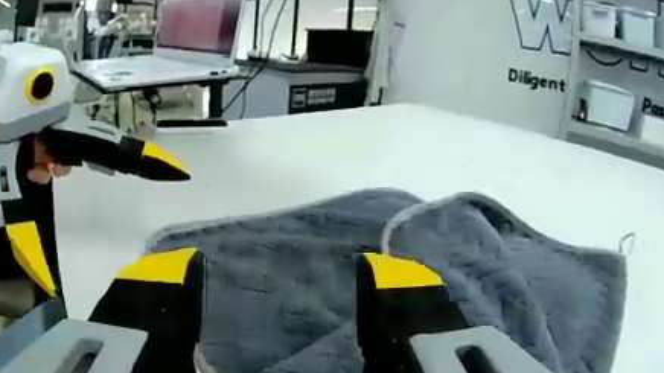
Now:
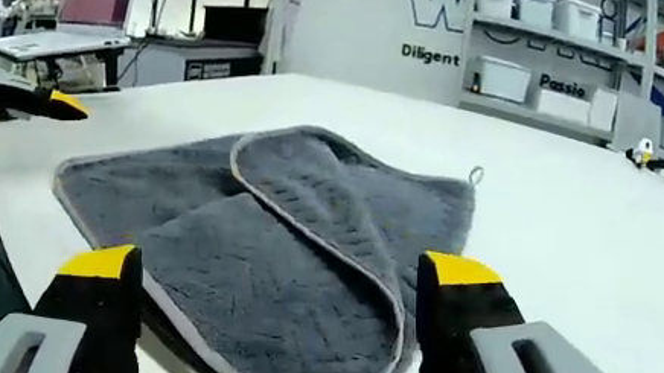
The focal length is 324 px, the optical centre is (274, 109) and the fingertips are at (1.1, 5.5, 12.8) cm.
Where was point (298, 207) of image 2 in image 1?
[468, 312]
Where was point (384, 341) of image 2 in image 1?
out of view
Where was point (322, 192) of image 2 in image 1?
[488, 287]
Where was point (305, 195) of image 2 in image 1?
[472, 293]
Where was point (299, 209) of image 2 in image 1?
[470, 315]
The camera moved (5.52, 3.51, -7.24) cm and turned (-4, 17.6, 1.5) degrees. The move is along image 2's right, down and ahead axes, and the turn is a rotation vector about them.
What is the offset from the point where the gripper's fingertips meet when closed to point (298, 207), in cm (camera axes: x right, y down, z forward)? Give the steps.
Match in image 1: (468, 312)
Lens distortion: too large to triangulate
Depth ≈ 26.3 cm
Right of the camera ≈ 2.0 cm
Down from the camera ≈ 8.3 cm
From the fingertips = (right, down, depth) - fingertips = (2.0, 8.3, 26.3) - (1.1, 5.5, 12.8) = (0.9, 2.8, 13.5) cm
Between the fingers? no
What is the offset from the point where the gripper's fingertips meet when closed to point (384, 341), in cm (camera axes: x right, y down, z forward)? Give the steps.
Match in image 1: out of view, so can't triangulate
Depth ≈ 13.6 cm
Right of the camera ≈ 6.1 cm
Down from the camera ≈ 12.8 cm
From the fingertips = (right, down, depth) - fingertips = (6.1, 12.8, 13.6) - (1.1, 5.5, 12.8) = (5.0, 7.3, 0.8) cm
Between the fingers? no
